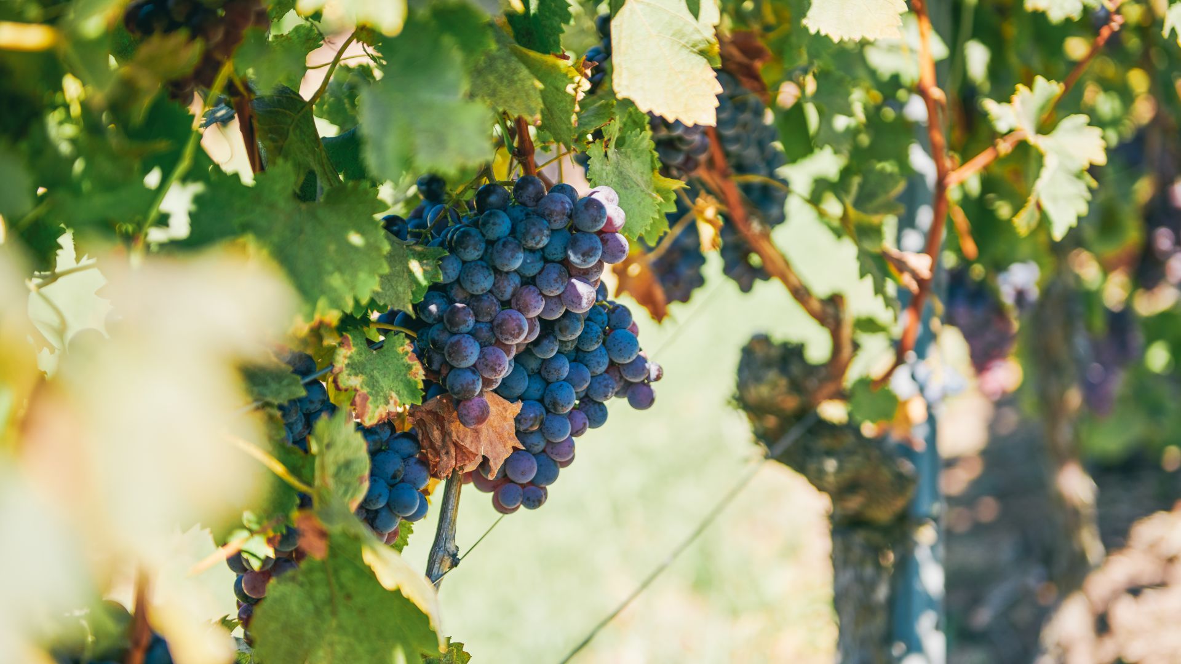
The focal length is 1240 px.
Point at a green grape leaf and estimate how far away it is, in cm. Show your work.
Position in the image: (301, 233)
Endpoints: (202, 193), (386, 268)
Size in pixels = sqrt((386 - 202)^2 + (268 - 193)^2) = 199 px
Actual size ≈ 9.6 cm
Depth = focal length * actual size / size in pixels = 1240 * 9.6 / 199 = 59.8 cm
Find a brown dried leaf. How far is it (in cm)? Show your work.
Position in the image: (462, 438)
Endpoints: (418, 436), (515, 434)
Size in pixels = sqrt((515 - 418)^2 + (436 - 434)^2) = 97 px
Actual size ≈ 5.3 cm
Depth = focal length * actual size / size in pixels = 1240 * 5.3 / 97 = 67.8 cm
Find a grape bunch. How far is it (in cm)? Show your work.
Position in the image: (524, 319)
Endpoints: (496, 184), (544, 501)
Size in pixels = sqrt((544 - 496)^2 + (501 - 184)^2) = 321 px
Actual size ≈ 17.5 cm
Depth = focal length * actual size / size in pixels = 1240 * 17.5 / 321 = 67.6 cm
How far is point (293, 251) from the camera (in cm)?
59.4
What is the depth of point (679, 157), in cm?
86.9
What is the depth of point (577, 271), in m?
0.682
